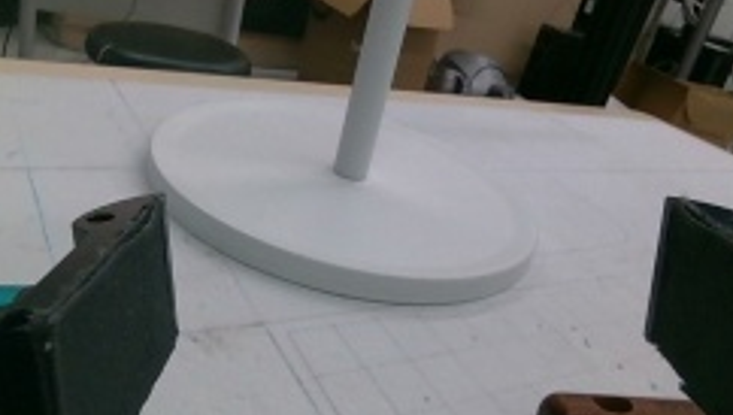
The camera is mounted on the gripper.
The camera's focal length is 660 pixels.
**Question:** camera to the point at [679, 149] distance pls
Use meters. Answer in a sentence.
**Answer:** In camera coordinates, the point at [679, 149] has a depth of 0.651 m.

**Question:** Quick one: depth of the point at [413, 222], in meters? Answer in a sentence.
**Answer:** From the viewpoint of this photo, the point at [413, 222] is 0.322 m away.

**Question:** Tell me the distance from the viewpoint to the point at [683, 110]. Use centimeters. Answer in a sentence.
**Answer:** The camera is separated from the point at [683, 110] by 254.2 cm.

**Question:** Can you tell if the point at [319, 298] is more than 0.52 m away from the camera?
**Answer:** no

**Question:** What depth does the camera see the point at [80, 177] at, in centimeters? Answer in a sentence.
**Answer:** Relative to the camera, the point at [80, 177] sits at a depth of 30.1 cm.

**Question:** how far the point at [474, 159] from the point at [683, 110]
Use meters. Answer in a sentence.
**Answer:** The direct distance between the point at [474, 159] and the point at [683, 110] works out to 2.395 m.

